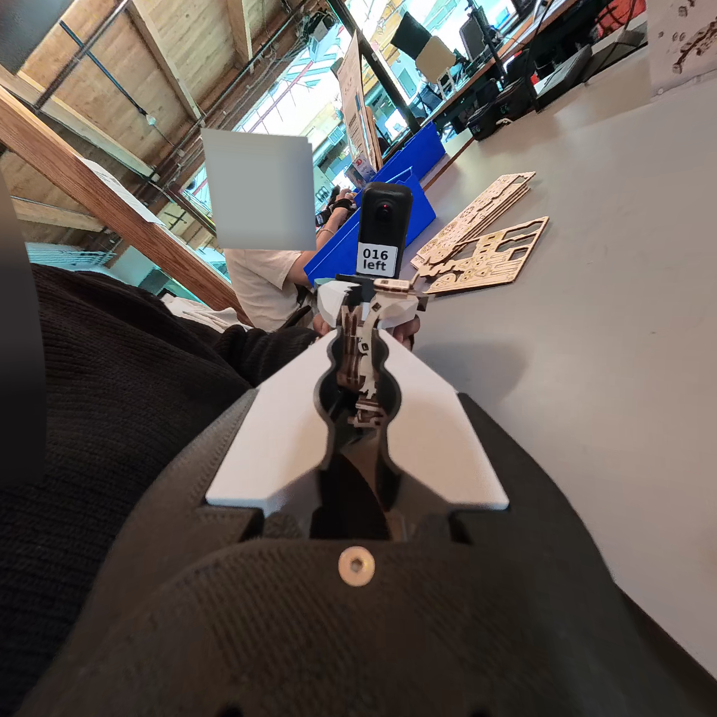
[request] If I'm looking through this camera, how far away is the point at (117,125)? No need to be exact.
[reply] 3.8 m
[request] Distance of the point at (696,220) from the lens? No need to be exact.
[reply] 0.2 m
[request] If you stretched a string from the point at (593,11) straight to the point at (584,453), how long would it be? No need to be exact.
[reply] 2.6 m
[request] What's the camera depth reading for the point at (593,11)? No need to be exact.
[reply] 1.6 m
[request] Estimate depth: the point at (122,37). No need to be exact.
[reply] 3.1 m
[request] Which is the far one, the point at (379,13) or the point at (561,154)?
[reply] The point at (379,13)
